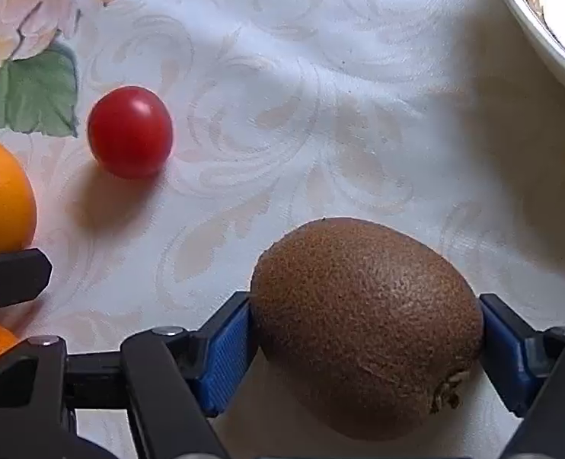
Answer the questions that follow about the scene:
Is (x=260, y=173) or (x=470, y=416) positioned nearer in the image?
(x=470, y=416)

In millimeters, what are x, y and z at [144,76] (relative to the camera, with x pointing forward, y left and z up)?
(216, 56, 59)

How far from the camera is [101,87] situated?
0.218 metres

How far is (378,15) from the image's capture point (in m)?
0.208

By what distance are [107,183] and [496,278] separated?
0.445 feet

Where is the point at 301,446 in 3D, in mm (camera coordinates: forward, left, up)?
(153, -4, -61)

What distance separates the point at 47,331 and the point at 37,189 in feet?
0.184

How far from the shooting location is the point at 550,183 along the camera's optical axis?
169 mm

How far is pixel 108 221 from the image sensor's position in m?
0.192

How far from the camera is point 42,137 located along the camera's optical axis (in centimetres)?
21.4

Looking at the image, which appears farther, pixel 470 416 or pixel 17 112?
pixel 17 112

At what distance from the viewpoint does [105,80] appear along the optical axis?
219 mm

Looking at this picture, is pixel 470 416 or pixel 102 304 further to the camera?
pixel 102 304

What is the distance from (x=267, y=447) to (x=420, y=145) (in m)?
0.107

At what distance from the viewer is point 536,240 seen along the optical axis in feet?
0.533

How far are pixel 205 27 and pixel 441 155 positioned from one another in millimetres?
110

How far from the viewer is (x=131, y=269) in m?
0.184

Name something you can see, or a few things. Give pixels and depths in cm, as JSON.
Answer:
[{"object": "brown kiwi", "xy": [366, 323], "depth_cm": 11.3}]
